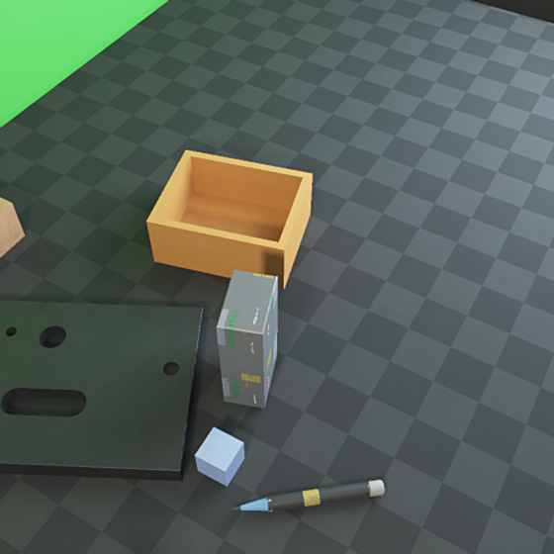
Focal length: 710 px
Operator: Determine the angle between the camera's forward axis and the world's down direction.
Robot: 40 deg.
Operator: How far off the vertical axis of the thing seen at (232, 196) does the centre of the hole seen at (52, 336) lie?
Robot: 182 mm.
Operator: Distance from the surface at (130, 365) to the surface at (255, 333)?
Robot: 127 mm.
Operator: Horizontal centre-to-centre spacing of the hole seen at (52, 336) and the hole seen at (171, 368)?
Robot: 99 mm.
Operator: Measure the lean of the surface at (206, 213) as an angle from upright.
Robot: 90 deg.
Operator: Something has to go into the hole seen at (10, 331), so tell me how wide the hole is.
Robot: 9 mm.
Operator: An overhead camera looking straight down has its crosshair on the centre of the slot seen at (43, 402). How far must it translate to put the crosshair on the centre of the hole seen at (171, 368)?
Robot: 94 mm.
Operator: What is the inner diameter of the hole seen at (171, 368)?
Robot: 12 mm.
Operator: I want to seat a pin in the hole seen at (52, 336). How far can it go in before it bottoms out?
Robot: 12 mm.
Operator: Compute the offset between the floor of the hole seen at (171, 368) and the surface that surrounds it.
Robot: 5 mm.
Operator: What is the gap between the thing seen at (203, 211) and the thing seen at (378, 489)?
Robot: 180 mm.
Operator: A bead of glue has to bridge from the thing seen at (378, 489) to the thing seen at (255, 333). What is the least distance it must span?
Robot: 69 mm.
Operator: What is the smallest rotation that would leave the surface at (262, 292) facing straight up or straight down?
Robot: 0 deg.
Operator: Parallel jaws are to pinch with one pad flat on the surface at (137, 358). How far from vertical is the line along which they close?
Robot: 0 deg.
